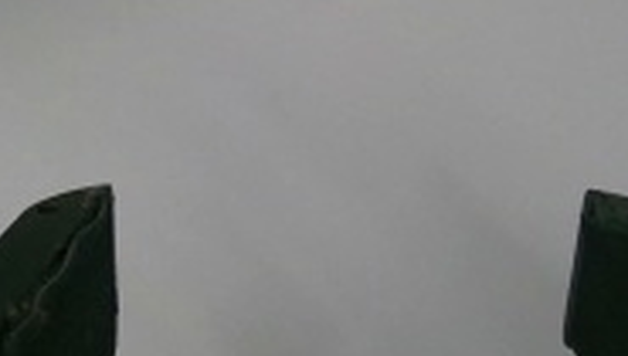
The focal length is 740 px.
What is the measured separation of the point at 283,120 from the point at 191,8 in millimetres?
59

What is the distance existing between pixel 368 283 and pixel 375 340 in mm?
15

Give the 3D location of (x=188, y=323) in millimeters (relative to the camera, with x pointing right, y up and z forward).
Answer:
(-31, -36, 179)

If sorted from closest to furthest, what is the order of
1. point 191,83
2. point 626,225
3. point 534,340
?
point 626,225 → point 534,340 → point 191,83

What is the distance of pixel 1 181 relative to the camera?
0.678 feet

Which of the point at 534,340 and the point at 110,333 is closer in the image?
the point at 110,333

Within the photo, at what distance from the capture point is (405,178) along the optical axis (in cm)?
20.0

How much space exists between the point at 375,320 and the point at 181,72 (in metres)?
0.100

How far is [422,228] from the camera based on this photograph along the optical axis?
191 mm

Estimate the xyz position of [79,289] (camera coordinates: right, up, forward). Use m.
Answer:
(-0.027, -0.013, 0.085)

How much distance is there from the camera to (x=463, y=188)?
0.197m

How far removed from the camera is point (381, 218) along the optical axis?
0.193m

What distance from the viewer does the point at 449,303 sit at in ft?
0.586

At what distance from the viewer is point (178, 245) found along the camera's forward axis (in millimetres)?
192

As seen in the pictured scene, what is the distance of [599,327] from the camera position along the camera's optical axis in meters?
0.097

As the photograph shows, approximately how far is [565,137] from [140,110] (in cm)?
12.1

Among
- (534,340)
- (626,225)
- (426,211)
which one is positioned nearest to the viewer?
(626,225)

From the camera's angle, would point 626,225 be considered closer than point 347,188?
Yes

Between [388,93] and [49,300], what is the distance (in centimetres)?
15.5

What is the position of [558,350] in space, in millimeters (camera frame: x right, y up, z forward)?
(55, -39, 171)

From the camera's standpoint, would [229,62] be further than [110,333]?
Yes

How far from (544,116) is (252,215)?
0.086 m

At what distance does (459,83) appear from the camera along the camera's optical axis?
218 millimetres
